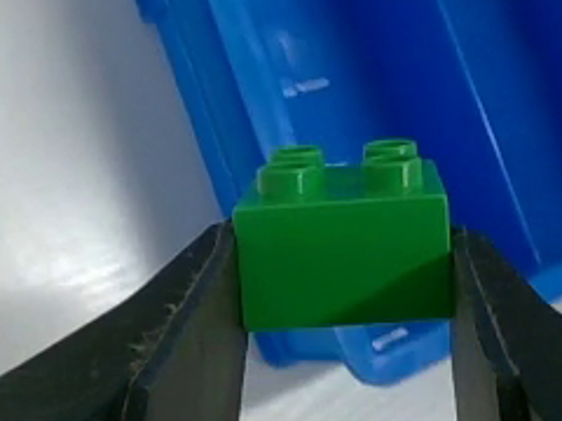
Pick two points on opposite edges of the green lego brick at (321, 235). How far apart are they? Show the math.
Actual size: about 3.2 cm
Endpoints: (236, 241), (449, 227)
Size in pixels = sqrt((449 - 236)^2 + (241 - 227)^2) = 213 px
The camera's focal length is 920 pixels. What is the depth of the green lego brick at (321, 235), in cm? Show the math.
Distance = focal length * actual size / size in pixels = 920 * 3.2 / 213 = 13.8 cm
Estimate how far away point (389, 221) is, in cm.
13.9
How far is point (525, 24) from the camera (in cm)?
41.3
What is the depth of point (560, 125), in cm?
41.1
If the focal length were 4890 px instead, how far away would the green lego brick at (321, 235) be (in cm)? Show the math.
Distance = focal length * actual size / size in pixels = 4890 * 3.2 / 213 = 73.5 cm
